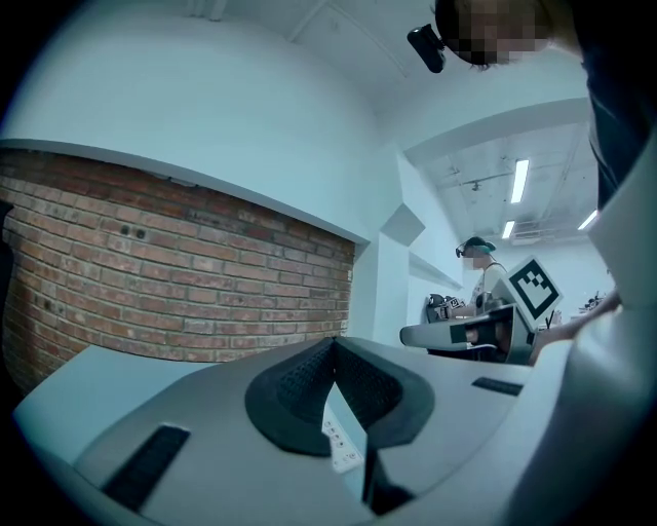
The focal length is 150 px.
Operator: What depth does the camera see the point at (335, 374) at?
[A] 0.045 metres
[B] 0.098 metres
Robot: B
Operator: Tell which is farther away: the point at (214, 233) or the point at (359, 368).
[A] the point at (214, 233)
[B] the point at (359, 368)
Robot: A
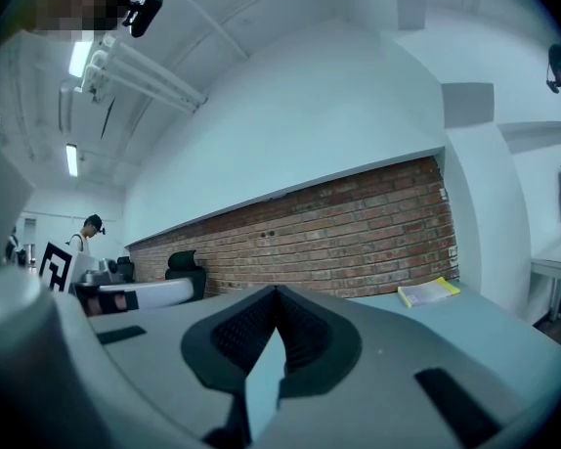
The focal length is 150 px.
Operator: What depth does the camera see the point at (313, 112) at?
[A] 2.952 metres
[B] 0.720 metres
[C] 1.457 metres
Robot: B
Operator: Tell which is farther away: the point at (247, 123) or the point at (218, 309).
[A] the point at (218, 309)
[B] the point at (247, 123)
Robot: B
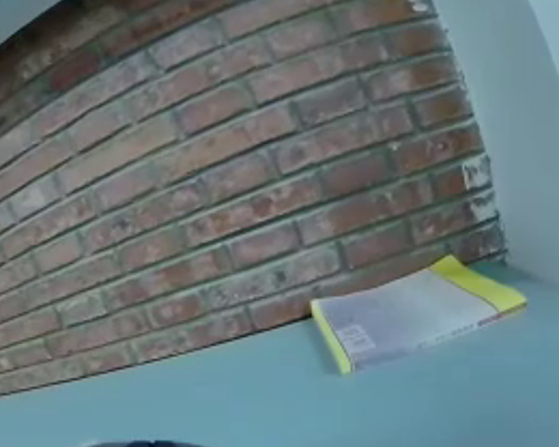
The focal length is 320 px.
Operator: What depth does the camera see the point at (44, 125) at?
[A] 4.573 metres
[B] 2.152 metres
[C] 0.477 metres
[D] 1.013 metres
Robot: C
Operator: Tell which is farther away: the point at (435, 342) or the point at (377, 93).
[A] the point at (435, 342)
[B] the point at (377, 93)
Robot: B
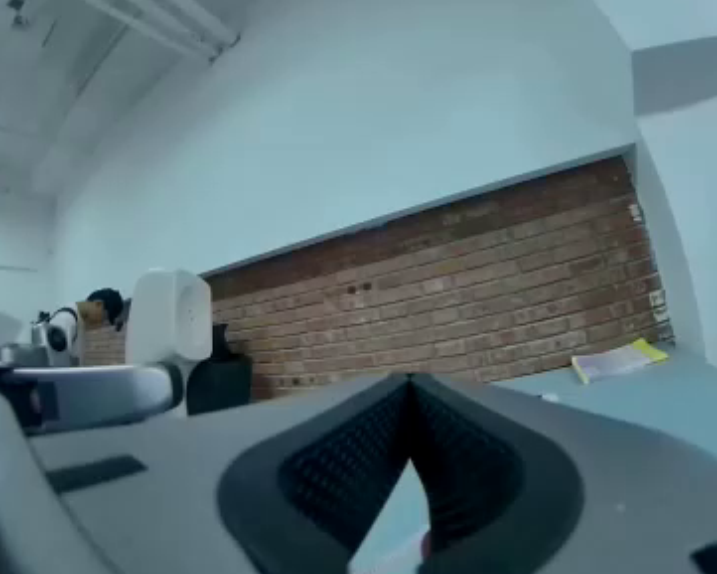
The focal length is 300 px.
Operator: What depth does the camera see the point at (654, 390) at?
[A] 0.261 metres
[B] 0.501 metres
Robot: B
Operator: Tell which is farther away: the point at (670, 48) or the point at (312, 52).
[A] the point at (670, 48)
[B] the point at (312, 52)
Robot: B
